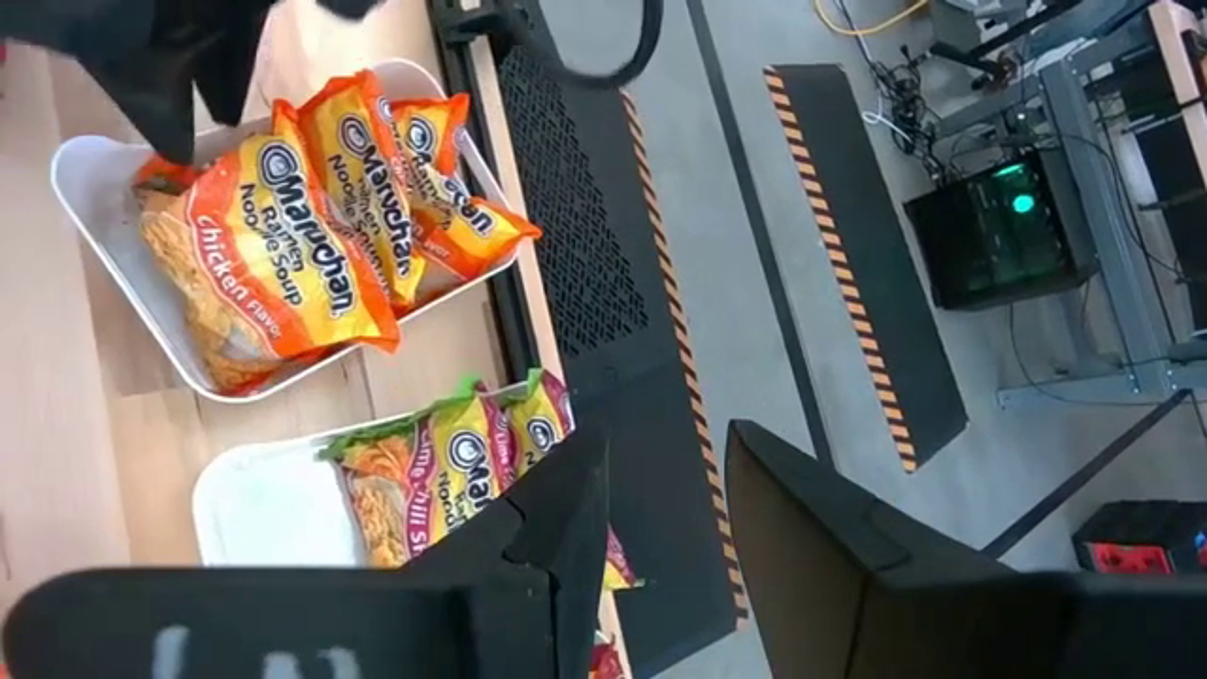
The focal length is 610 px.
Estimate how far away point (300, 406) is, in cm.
36.7
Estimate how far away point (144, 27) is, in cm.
18.2
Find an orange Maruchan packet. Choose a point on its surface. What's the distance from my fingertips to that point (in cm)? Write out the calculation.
Where the fingertips would meet: pixel (669, 448), depth ≈ 10.9 cm
Orange Maruchan packet: pixel (346, 114), depth ≈ 32.9 cm
Forward = object depth - fingertip depth = 32.9 - 10.9 = 22.0 cm
Right of the fingertips ≈ -15.5 cm
Down from the fingertips ≈ -14.4 cm
Distance = √(forward² + right² + down²) = √(22.0² + (-15.5)² + (-14.4)²) = 30.5 cm
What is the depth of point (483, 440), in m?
0.33
